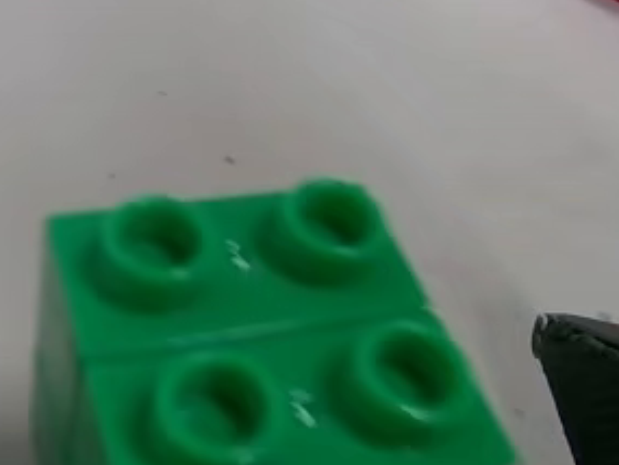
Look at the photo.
> How far away does the spot at (x=35, y=379) sit from the point where this was shot? Round it.
10 cm
> Who's farther from the camera here, the spot at (x=348, y=233) or the spot at (x=209, y=357)?
the spot at (x=348, y=233)
> How far do you reckon the spot at (x=468, y=409) is from the spot at (x=209, y=357)? Round it.
2 cm
> The spot at (x=433, y=455) is how far from the camera? Round it.
7 cm
> Please tell me the depth of the spot at (x=320, y=370) as seen from the camera. Round it.
8 cm
> Estimate the distance between the camera and the spot at (x=468, y=409). Round it.
8 cm
> What depth does the camera see the spot at (x=137, y=305) at? Round it.
8 cm
> how far between the spot at (x=35, y=379) and the spot at (x=137, y=305)
Round it.
3 cm
